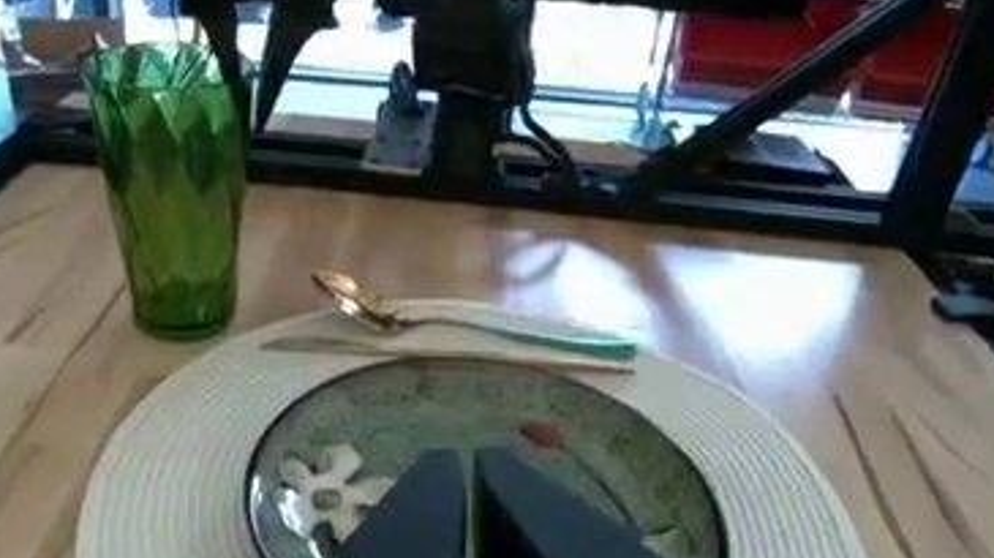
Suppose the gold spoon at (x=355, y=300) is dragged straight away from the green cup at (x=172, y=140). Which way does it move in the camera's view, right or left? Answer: Right.
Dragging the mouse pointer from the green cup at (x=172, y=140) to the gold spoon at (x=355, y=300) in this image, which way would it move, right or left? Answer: Right.
